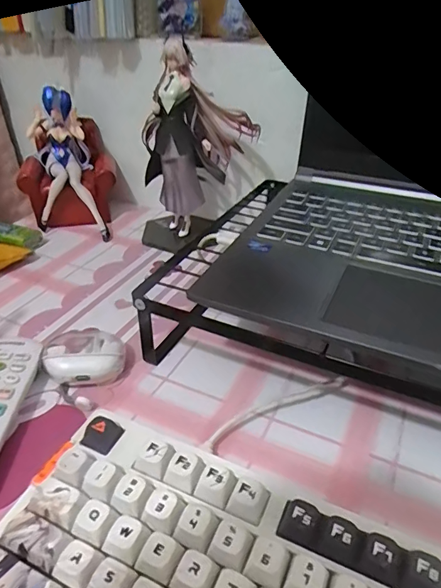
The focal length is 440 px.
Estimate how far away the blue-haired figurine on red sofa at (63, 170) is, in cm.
54.1
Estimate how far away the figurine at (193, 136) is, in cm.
47.2
